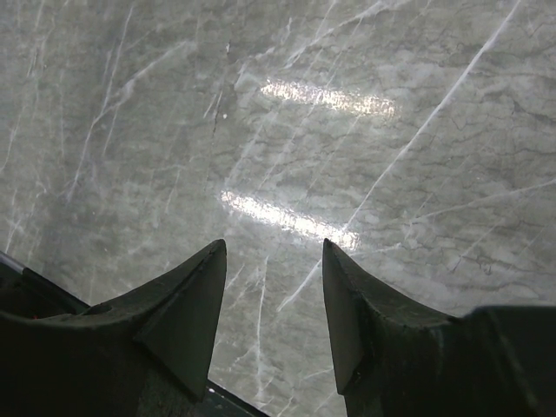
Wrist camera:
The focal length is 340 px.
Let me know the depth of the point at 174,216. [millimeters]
The camera is 334 millimetres from the point at 174,216.
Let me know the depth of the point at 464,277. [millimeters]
The camera is 227 millimetres from the point at 464,277.
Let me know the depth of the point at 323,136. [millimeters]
The camera is 259 millimetres from the point at 323,136.
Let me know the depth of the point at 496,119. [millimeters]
The camera is 209 millimetres from the point at 496,119.
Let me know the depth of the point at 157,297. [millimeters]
The camera is 85 millimetres from the point at 157,297.
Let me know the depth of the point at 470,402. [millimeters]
The camera is 36 millimetres from the point at 470,402.
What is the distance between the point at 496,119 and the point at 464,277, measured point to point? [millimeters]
Close to 104 millimetres.
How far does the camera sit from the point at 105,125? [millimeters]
I'd say 362 millimetres.
